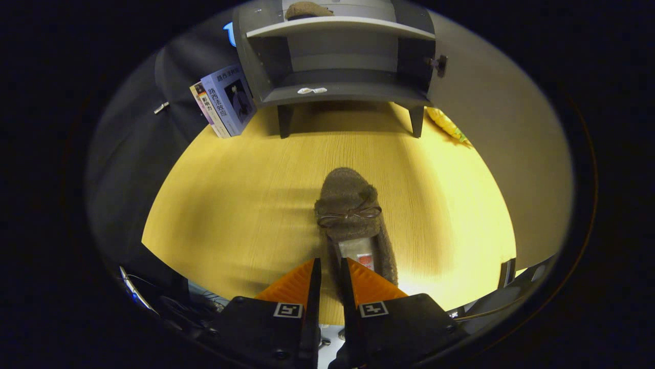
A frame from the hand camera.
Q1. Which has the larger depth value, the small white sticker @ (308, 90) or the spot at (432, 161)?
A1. The spot at (432, 161)

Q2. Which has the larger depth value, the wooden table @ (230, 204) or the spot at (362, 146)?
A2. The spot at (362, 146)

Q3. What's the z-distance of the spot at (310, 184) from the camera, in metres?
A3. 0.307 metres

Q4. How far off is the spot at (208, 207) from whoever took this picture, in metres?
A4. 0.287 metres

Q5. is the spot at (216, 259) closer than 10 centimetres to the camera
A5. No

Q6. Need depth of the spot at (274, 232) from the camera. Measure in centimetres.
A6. 25.8 centimetres

